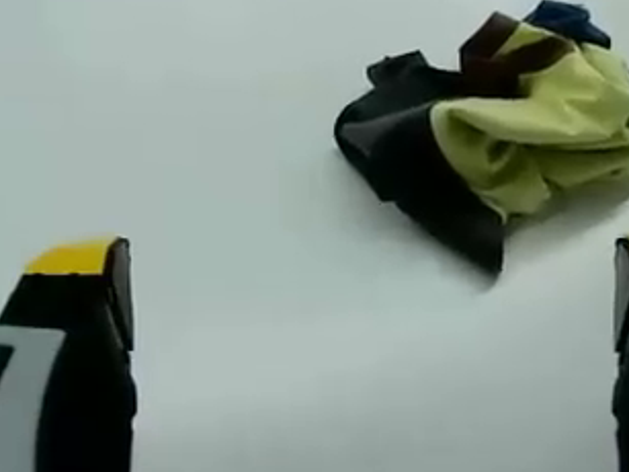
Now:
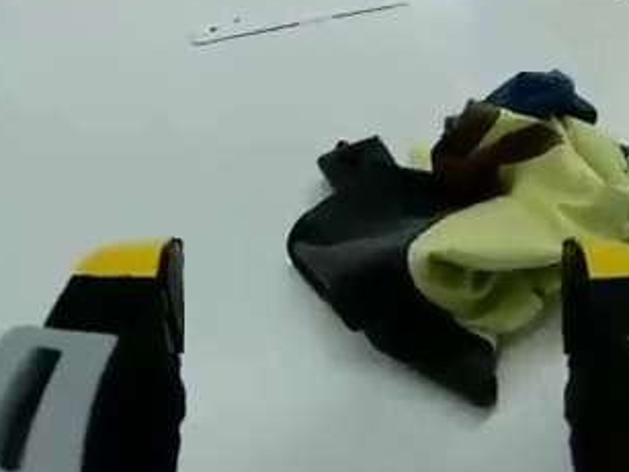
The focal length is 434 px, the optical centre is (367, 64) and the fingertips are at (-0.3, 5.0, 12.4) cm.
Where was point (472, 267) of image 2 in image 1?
[488, 134]
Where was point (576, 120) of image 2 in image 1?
[592, 45]
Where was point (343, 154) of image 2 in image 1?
[387, 65]
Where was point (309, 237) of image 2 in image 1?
[353, 119]
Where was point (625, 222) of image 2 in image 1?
[627, 127]
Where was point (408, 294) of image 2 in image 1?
[430, 155]
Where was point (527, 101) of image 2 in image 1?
[547, 23]
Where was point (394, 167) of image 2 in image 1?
[429, 70]
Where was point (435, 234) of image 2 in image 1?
[457, 102]
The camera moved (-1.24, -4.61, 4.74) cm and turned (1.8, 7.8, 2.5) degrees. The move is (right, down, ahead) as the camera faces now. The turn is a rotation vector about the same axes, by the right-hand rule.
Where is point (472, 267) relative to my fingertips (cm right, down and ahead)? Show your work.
Same point in image 1: (488, 134)
Lens distortion: too large to triangulate
Depth by eye: about 15.9 cm
Right of the camera: about 4.2 cm
Down from the camera: about 8.2 cm
From the fingertips = (right, down, depth) - fingertips = (4.2, 8.2, 15.9) - (-0.3, 5.0, 12.4) = (4.5, 3.2, 3.5) cm
Would closing now pinch that exact spot? no
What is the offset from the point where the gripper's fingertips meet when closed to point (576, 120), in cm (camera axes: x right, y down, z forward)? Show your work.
Same point in image 1: (592, 45)
Lens distortion: too large to triangulate
Depth by eye: about 23.7 cm
Right of the camera: about 12.5 cm
Down from the camera: about 3.3 cm
From the fingertips = (right, down, depth) - fingertips = (12.5, 3.3, 23.7) - (-0.3, 5.0, 12.4) = (12.8, -1.7, 11.3) cm
Would closing now pinch that exact spot? no
